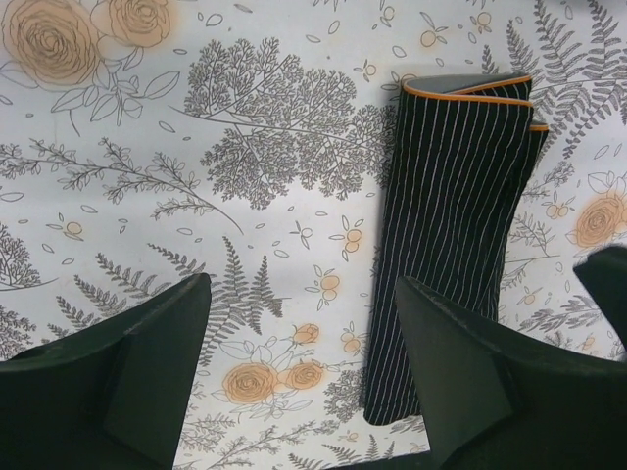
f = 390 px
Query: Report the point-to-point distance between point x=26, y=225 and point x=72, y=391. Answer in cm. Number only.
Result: 18
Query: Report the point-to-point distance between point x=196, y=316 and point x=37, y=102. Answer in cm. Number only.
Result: 14
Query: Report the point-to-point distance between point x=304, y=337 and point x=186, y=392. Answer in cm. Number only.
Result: 16
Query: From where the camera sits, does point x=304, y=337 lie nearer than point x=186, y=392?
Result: Nope.
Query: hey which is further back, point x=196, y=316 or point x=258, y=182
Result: point x=258, y=182
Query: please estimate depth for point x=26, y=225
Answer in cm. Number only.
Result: 20
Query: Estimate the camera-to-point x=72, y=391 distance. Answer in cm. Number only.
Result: 6
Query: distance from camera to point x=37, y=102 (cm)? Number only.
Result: 18
